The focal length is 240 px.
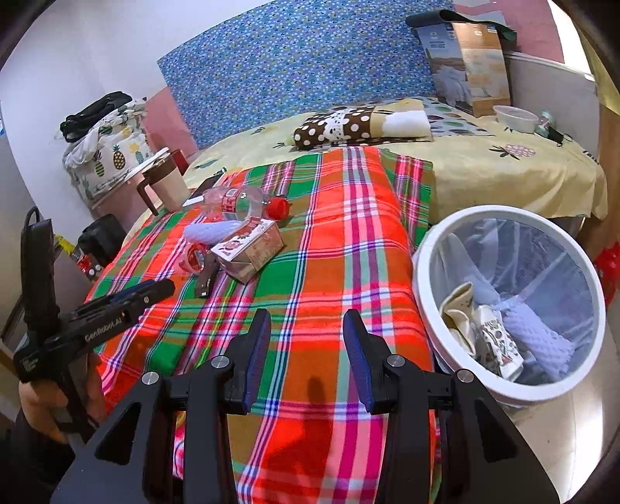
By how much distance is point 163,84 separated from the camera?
1108 millimetres

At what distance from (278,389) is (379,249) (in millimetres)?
162

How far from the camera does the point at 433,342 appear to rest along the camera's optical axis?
0.16 meters

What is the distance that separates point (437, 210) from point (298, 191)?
375mm

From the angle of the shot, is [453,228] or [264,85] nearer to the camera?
[453,228]

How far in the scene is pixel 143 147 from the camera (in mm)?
1001

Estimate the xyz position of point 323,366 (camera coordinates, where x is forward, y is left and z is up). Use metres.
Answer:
(0.167, -0.016, -0.082)

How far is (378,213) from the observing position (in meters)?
0.28

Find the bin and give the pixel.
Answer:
(507, 302)

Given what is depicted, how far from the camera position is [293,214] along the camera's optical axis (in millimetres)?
331

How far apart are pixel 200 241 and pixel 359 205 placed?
230 mm

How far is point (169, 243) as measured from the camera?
1.302 ft

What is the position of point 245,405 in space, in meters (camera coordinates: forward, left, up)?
(0.063, 0.018, -0.046)

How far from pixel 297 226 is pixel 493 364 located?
0.28 meters

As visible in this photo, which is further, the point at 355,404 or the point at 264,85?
the point at 264,85

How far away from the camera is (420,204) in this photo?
0.44 m

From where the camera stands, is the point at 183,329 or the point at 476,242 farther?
the point at 476,242

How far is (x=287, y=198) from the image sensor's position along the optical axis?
0.38 meters
